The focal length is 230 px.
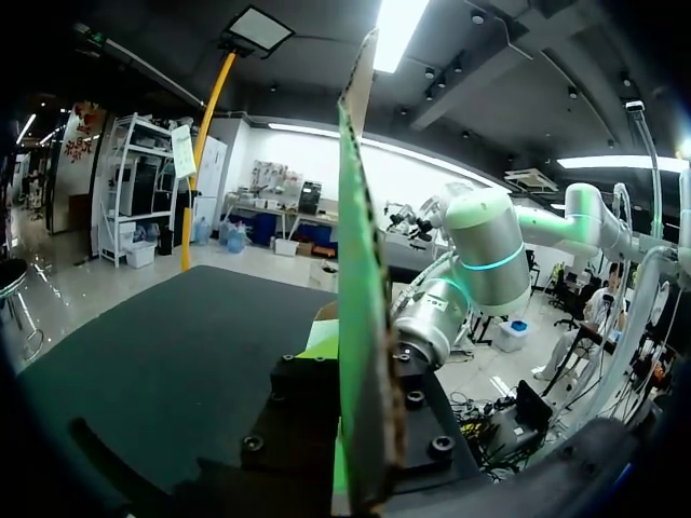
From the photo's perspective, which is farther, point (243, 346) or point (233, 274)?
point (233, 274)

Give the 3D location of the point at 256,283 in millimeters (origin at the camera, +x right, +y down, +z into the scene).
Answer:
(-274, 92, 646)

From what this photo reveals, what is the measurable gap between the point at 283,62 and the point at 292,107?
125.0cm

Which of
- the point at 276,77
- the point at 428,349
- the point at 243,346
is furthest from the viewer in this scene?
the point at 276,77

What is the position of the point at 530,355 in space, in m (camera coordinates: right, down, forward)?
(2.079, 1.167, 1.760)

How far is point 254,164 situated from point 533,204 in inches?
292.08

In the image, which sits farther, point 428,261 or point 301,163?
point 301,163

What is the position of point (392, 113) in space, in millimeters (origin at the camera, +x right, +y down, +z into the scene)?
(935, -2885, 4036)

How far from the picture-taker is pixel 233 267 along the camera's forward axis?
9.429 ft

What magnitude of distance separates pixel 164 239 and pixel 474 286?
140.13 inches

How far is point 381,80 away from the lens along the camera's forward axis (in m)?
2.95

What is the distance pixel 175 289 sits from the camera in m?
0.46

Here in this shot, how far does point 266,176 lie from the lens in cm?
459.7

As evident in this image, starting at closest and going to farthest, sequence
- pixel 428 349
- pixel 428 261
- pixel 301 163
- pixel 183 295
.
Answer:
pixel 428 349 < pixel 183 295 < pixel 428 261 < pixel 301 163

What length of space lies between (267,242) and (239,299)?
397.3 cm

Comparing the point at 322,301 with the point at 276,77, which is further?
the point at 276,77

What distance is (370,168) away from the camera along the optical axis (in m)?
4.70

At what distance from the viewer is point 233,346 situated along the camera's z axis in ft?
1.13

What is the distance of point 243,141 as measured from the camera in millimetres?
4218

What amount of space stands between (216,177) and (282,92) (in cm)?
227.3

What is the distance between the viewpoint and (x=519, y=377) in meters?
1.40

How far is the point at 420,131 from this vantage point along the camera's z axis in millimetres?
4088

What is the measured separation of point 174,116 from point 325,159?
3.37 meters
